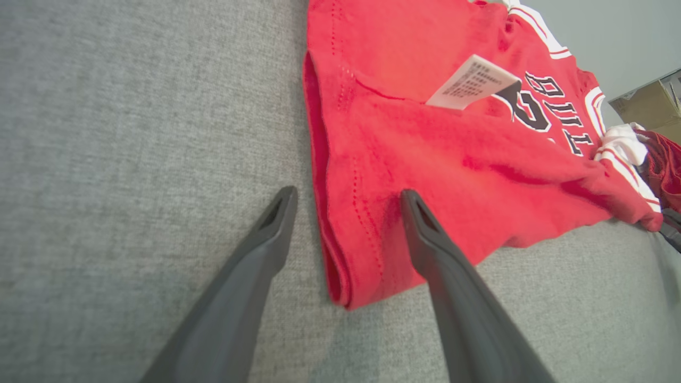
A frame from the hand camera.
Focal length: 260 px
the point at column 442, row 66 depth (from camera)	0.166 m
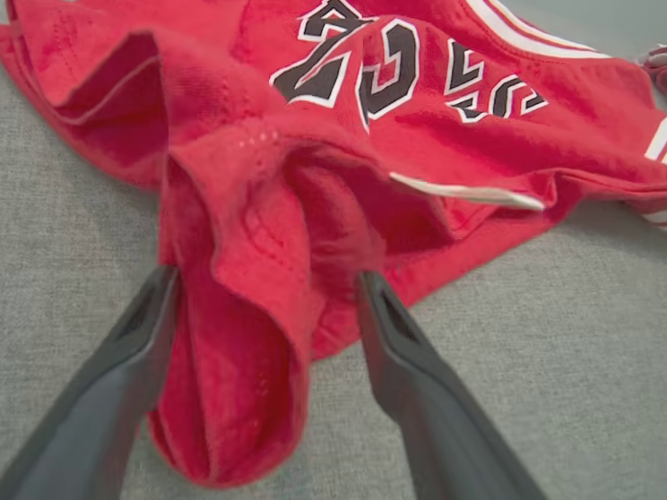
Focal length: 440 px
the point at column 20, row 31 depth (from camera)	0.137 m
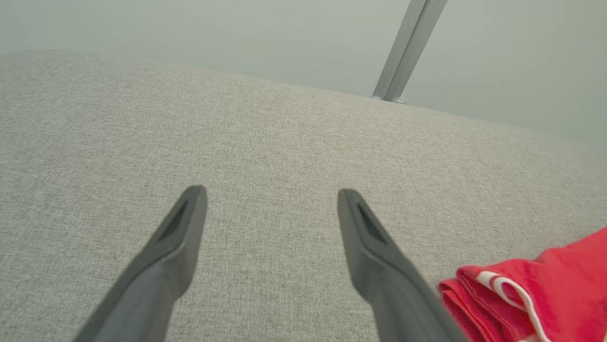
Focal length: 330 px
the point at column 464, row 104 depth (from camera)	0.812 m
